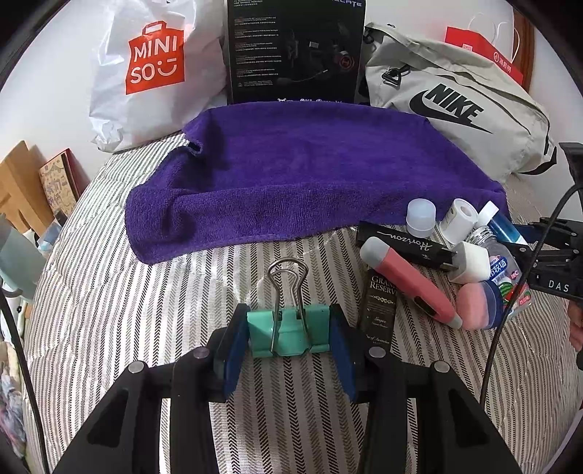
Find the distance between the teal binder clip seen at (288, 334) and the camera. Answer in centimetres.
~10.8 cm
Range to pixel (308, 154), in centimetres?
~21.8 cm
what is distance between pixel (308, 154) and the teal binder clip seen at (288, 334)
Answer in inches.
~7.2 in
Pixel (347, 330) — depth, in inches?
~3.5 in
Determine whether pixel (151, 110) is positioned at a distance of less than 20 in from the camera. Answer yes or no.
Yes
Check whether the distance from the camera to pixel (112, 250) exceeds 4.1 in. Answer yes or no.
Yes
